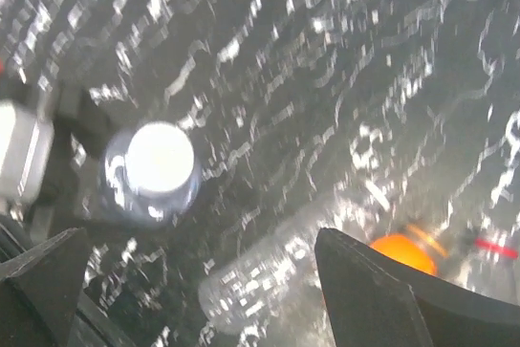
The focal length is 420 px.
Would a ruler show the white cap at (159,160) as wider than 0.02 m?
Yes.

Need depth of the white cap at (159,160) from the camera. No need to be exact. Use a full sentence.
The distance between the lens and the white cap at (159,160) is 20 cm.

